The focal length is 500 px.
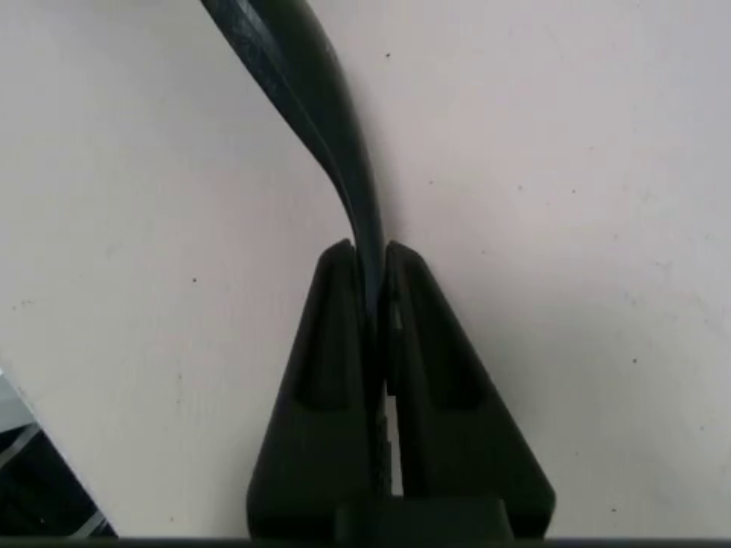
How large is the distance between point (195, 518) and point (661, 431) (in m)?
0.119

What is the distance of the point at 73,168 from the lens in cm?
12.2

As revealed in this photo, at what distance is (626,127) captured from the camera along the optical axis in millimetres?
138

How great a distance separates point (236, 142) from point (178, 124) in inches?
0.63

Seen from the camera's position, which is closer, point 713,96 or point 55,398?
point 55,398

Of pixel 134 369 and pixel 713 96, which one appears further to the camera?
pixel 713 96

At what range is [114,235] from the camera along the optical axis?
0.121 m

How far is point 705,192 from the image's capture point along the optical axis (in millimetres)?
138

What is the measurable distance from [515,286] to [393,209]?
0.037 m

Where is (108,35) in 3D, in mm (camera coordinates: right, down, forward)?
(-68, -63, 126)

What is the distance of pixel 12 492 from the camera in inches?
24.37

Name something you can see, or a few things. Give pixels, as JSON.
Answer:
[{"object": "thin handle", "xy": [306, 92]}]

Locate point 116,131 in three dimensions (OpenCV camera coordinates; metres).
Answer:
(-0.065, -0.037, 0.124)

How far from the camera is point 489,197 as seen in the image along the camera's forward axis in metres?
0.132

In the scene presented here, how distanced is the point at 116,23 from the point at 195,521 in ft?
0.426

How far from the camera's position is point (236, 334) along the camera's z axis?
4.79 inches

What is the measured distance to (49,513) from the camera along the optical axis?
0.627 meters
